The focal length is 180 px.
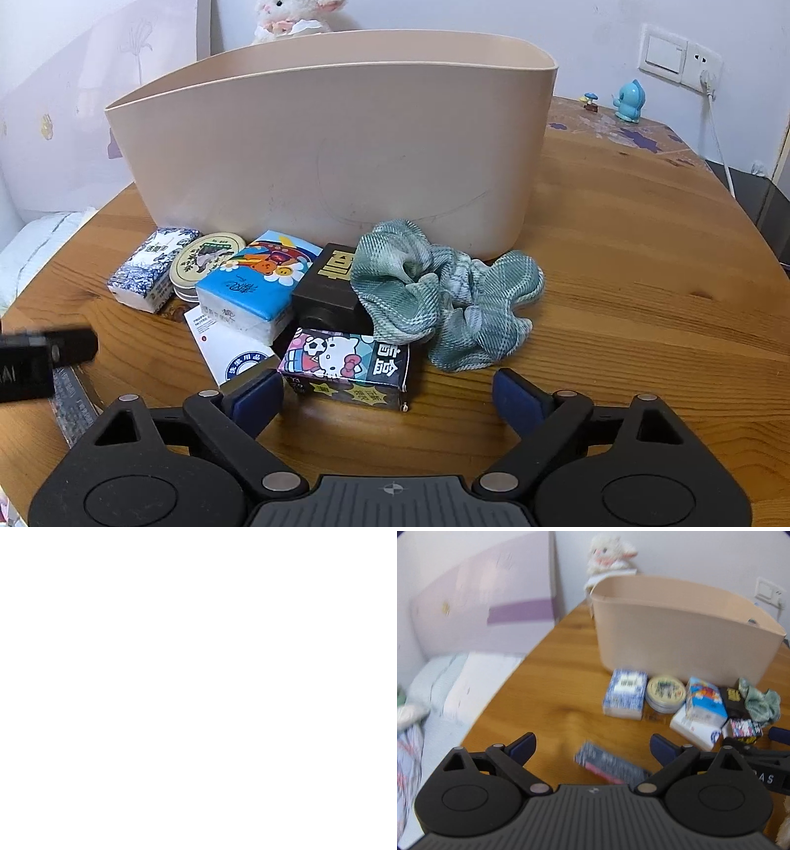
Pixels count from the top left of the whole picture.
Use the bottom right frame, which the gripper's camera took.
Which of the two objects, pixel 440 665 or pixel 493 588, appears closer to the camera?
pixel 493 588

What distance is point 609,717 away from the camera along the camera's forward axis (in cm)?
22.2

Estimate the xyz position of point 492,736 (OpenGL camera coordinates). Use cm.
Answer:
(-13.5, -6.0, -21.2)

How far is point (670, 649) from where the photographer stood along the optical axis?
0.206m

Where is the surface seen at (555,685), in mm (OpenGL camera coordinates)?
(-59, 11, -273)

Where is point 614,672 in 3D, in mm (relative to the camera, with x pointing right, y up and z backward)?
(28, 26, -249)

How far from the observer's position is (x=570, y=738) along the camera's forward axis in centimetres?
20.5

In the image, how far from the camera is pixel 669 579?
0.970 feet

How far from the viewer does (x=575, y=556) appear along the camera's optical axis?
0.547 metres

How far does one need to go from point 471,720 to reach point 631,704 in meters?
0.756

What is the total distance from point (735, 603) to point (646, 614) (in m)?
0.275

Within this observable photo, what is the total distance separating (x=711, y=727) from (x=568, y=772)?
0.541 ft

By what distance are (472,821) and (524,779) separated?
0.030 m

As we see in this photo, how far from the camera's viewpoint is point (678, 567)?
0.482 metres

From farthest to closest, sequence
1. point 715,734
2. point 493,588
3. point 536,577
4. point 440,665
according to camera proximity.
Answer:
1. point 440,665
2. point 493,588
3. point 536,577
4. point 715,734

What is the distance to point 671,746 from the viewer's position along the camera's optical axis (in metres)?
0.107

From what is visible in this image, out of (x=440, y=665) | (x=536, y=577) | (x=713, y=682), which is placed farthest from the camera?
(x=440, y=665)

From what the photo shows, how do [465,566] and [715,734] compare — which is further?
[465,566]

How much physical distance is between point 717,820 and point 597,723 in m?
0.185

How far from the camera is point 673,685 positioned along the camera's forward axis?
0.223m

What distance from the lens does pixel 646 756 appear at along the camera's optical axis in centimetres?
18.1

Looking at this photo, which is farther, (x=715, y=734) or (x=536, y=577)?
(x=536, y=577)

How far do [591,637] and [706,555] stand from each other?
538 mm
